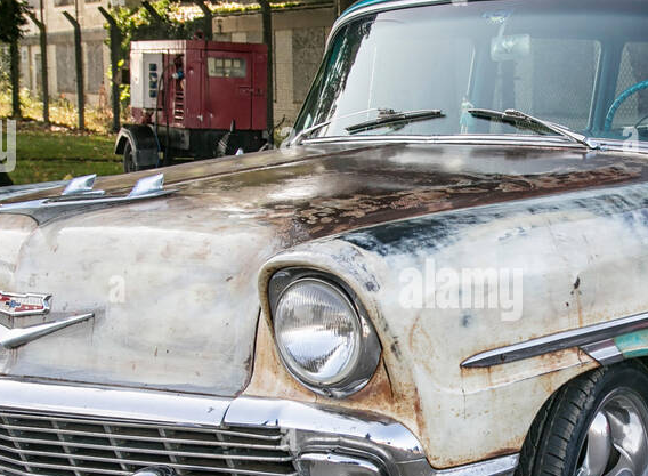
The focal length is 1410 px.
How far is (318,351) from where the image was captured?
279cm

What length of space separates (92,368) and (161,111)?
18.1 m

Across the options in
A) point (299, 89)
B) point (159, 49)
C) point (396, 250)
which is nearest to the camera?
point (396, 250)

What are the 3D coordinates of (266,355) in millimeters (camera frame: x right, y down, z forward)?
(-116, 239, 2886)

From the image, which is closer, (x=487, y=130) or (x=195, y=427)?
(x=195, y=427)

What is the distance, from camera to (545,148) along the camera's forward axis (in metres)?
3.94

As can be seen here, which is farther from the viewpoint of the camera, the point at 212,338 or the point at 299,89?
the point at 299,89

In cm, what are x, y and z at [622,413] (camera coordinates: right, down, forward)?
(71, 42, 332)

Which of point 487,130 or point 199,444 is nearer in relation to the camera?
point 199,444

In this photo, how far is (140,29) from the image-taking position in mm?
28883

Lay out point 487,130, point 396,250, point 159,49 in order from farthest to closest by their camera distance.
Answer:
point 159,49
point 487,130
point 396,250

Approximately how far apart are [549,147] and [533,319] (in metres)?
1.12

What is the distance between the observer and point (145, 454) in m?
3.01

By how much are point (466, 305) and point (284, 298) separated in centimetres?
36

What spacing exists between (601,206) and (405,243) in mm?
628

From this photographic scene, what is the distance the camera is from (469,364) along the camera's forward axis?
2798 millimetres

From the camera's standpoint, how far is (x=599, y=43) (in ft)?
13.1

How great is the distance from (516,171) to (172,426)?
123cm

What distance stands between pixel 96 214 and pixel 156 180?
0.51m

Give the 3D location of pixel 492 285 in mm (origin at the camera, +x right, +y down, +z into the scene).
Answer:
(344, 97, 2874)

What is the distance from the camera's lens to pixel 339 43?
4.80 meters

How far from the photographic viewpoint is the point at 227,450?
9.50ft

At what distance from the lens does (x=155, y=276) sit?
3.07m
